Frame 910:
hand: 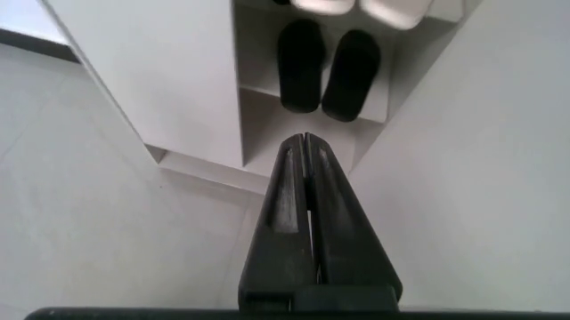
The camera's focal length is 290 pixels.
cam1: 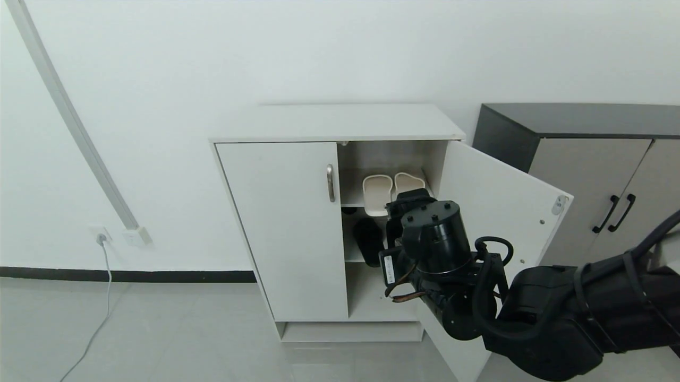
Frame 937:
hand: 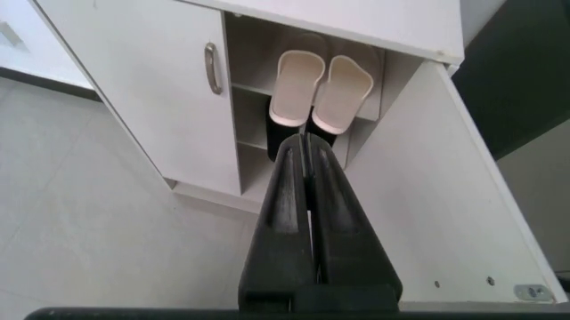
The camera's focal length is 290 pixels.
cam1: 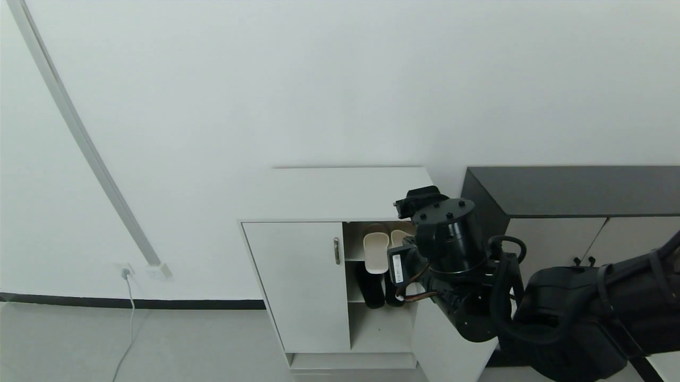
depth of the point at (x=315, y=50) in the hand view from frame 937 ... 60.0 cm
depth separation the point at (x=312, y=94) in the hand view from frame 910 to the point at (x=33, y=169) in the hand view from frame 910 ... 26.1 cm
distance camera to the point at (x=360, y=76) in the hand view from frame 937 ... 58.7 cm
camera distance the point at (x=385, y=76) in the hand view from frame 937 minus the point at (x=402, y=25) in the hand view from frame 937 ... 19.8 cm
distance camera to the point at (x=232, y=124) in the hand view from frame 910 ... 63.4 cm
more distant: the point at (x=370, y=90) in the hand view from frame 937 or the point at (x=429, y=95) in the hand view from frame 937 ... the point at (x=370, y=90) in the hand view from frame 937
